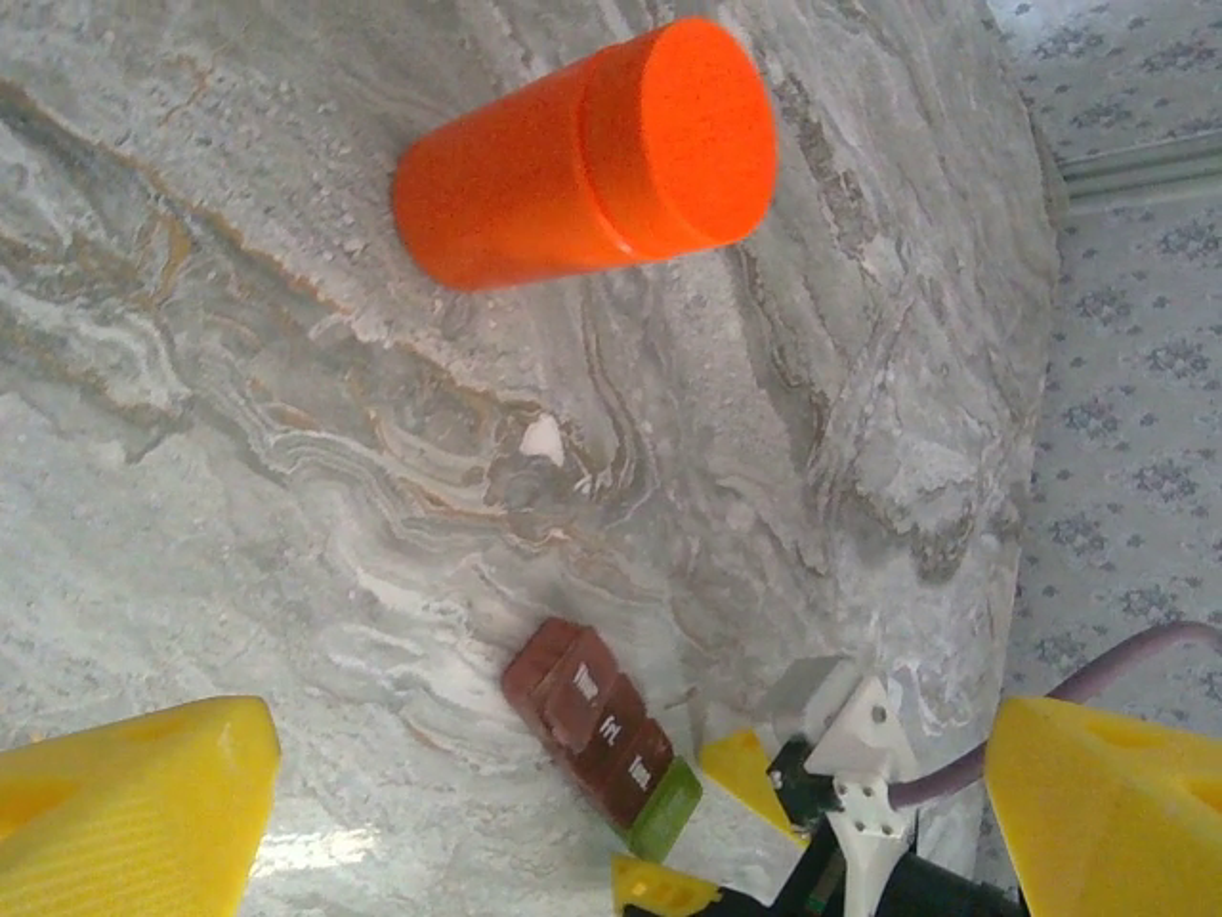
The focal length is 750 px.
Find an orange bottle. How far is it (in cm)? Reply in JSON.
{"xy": [573, 165], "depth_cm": 17.3}
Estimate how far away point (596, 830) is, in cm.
31.6
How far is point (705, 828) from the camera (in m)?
0.37
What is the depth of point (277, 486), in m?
0.21
